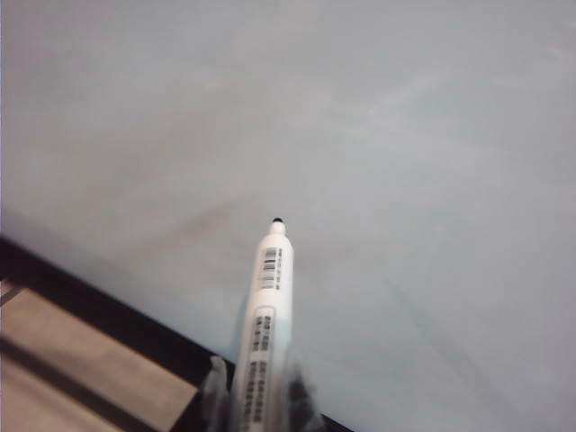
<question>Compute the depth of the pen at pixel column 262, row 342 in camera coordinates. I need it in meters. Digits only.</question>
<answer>0.113</answer>
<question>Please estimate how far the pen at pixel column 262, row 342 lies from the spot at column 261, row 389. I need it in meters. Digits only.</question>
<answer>0.015</answer>
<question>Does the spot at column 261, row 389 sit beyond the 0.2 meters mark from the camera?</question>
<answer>No</answer>
